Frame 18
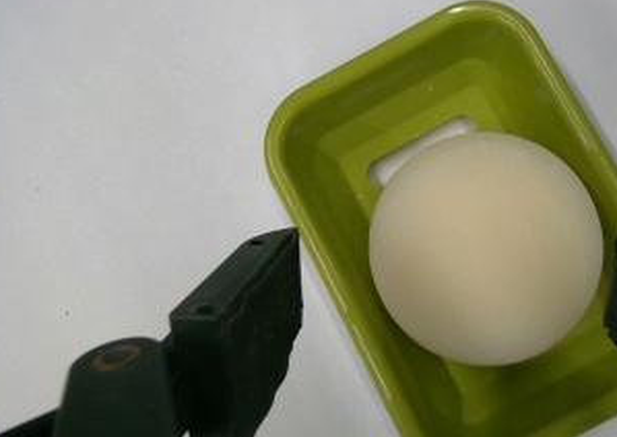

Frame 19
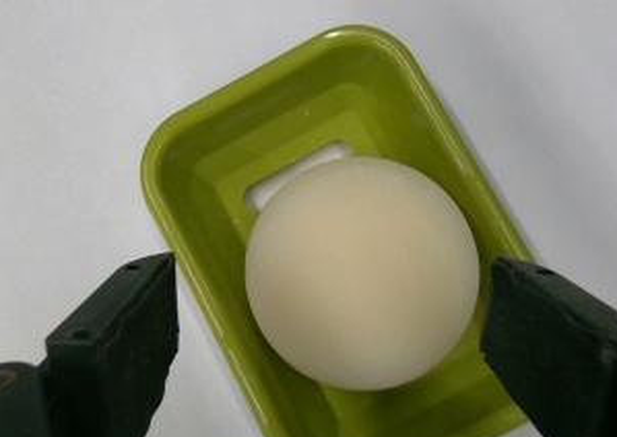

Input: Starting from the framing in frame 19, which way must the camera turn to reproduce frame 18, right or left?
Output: Left
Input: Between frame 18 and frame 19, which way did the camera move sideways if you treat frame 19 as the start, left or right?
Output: Left
